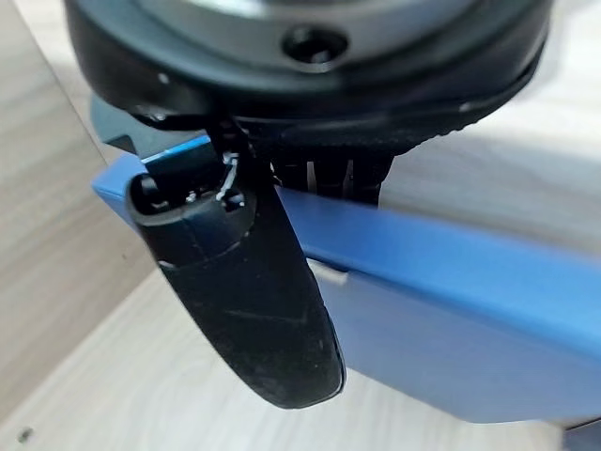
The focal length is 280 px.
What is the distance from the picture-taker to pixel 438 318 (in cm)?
10.7

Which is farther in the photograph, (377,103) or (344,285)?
(344,285)

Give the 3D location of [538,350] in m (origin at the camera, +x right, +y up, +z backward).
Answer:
(0.079, -0.039, -0.094)

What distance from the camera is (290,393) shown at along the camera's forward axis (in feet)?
0.328

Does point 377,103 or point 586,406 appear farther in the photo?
point 586,406

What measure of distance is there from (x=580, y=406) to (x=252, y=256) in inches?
6.30

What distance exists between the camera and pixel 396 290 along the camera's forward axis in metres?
0.101

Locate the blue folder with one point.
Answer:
(451,311)

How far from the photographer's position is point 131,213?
0.198 feet

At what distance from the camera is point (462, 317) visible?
0.098m

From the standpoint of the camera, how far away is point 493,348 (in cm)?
10.8

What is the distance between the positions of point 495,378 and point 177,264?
15.9 cm

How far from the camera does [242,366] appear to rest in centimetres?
8.9

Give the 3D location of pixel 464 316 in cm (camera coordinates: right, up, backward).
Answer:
(5.6, -2.8, -9.6)

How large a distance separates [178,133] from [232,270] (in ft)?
0.102

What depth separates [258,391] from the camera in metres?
0.099

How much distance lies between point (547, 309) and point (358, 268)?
0.189 ft

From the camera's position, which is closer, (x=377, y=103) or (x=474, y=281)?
(x=377, y=103)
